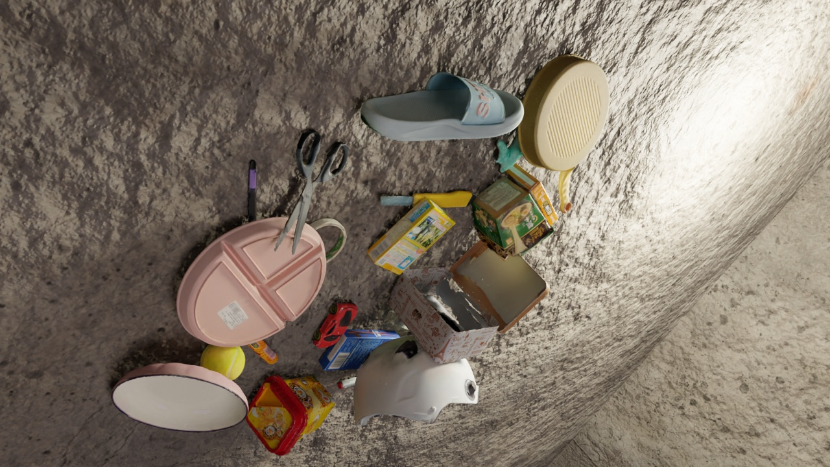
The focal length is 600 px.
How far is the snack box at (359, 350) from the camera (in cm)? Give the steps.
Endpoints: (320, 365), (399, 336)
Actual size ≈ 16.5 cm
Size in pixels = √((399 − 320)² + (365 − 336)²) = 84 px
Distance from the camera = focal length × actual size / size in pixels = 600 × 16.5 / 84 = 117.9 cm
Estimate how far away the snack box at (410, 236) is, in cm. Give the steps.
Endpoints: (379, 266), (441, 208)
Actual size ≈ 14.5 cm
Size in pixels = √((441 − 379)² + (266 − 208)²) = 85 px
Distance from the camera = focal length × actual size / size in pixels = 600 × 14.5 / 85 = 102.4 cm
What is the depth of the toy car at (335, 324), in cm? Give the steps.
Endpoints: (350, 301), (318, 348)
Actual size ≈ 10.0 cm
Size in pixels = √((350 − 318)² + (348 − 301)²) = 57 px
Distance from the camera = focal length × actual size / size in pixels = 600 × 10.0 / 57 = 105.3 cm
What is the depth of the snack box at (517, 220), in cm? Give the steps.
Endpoints: (487, 186), (528, 249)
Actual size ≈ 13.9 cm
Size in pixels = √((528 − 487)² + (249 − 186)²) = 75 px
Distance from the camera = focal length × actual size / size in pixels = 600 × 13.9 / 75 = 111.2 cm
